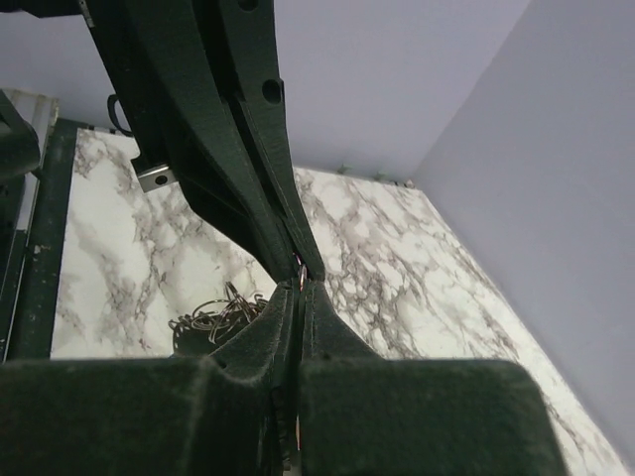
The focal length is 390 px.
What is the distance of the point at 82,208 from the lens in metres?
0.462

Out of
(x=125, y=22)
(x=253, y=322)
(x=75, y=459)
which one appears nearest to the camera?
(x=75, y=459)

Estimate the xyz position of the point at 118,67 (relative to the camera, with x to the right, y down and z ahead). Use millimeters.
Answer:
(-75, -64, 143)

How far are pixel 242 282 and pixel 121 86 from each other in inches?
14.03

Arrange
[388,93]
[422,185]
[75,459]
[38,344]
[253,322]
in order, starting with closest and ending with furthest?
1. [75,459]
2. [253,322]
3. [38,344]
4. [388,93]
5. [422,185]

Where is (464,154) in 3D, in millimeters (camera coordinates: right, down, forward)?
(315, -189, 846)

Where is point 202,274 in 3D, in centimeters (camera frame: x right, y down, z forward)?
(-14.3, 4.0, 47.1)

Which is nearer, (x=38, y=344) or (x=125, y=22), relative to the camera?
(x=125, y=22)

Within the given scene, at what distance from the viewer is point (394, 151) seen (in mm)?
892

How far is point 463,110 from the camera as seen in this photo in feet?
2.794

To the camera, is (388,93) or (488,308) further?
(388,93)

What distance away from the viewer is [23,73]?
54.7 centimetres

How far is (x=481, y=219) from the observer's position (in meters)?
0.802

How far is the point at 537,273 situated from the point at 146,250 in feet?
2.112

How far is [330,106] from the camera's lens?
0.751m

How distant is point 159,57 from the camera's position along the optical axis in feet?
0.428

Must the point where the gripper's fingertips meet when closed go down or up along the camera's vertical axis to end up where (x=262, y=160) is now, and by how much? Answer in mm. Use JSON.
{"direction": "up", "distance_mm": 51}

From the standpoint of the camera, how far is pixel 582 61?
0.644 m

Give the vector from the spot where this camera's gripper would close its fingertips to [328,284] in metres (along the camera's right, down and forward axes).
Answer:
(0.018, 0.042, 0.405)

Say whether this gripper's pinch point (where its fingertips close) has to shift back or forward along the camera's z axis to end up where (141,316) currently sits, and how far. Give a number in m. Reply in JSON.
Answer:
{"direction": "forward", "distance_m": 0.249}

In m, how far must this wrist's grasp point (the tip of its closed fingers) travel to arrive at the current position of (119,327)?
0.308

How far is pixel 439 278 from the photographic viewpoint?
687 millimetres

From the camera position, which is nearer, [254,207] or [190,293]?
[254,207]

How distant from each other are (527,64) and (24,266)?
2.787 feet

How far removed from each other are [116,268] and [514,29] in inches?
32.30

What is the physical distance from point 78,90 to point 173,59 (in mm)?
575
